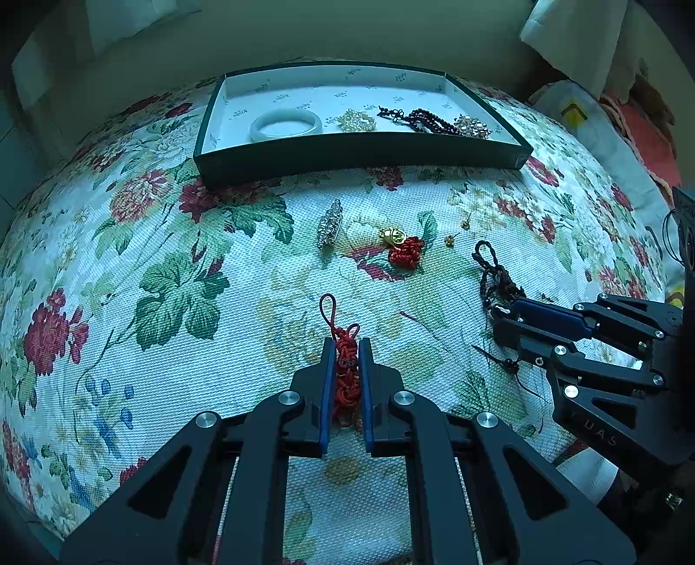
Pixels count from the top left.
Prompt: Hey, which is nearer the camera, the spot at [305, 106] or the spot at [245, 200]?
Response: The spot at [245, 200].

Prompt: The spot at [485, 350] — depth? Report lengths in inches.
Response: 5.7 inches.

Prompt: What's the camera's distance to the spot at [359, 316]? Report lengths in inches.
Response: 5.8 inches.

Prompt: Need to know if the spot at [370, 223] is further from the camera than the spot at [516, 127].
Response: No.

